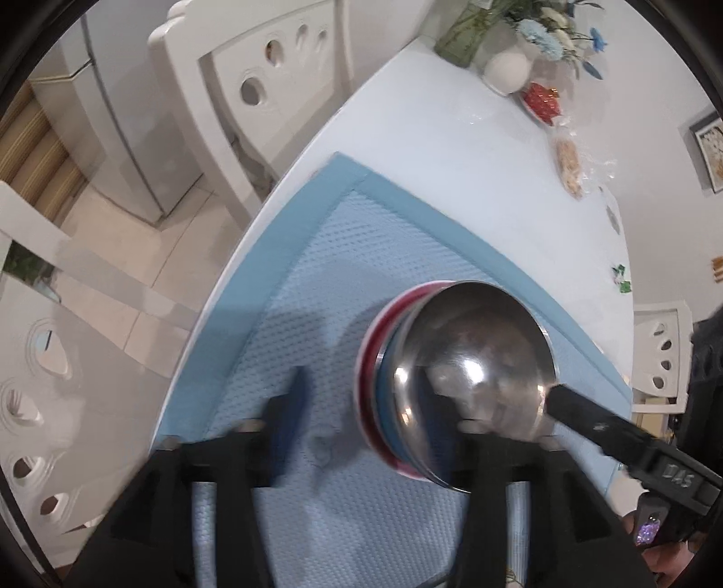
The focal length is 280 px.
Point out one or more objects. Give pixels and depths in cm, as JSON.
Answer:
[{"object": "blue mat", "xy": [352, 253], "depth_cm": 22.2}, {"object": "red bowl", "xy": [376, 335], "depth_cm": 15.0}, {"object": "white table", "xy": [453, 135], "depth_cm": 31.8}, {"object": "red dish", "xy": [542, 99], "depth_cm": 38.5}, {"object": "snack bag", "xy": [568, 162], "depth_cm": 39.0}]

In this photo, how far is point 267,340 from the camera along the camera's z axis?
191 millimetres

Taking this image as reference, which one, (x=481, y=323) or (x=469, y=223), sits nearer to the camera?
(x=481, y=323)

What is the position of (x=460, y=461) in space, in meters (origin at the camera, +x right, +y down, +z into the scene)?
(0.029, 0.045, 0.065)

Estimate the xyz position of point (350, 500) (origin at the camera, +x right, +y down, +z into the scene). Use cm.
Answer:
(-0.7, 15.9, 18.1)

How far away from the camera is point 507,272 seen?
26.8cm

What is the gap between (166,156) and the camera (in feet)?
2.102

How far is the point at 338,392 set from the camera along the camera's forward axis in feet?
0.650

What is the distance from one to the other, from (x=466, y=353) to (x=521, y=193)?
12.92 inches

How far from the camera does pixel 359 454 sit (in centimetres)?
19.2

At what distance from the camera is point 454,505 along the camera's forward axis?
20.1cm

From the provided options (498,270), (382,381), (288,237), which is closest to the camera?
(382,381)

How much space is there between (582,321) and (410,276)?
12.23 inches

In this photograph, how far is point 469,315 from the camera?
0.138 metres

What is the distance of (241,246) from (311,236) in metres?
0.057

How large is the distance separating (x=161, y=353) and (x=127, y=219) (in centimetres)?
56.9

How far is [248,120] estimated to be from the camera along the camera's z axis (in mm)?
232

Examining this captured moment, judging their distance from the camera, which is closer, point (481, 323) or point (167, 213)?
point (481, 323)
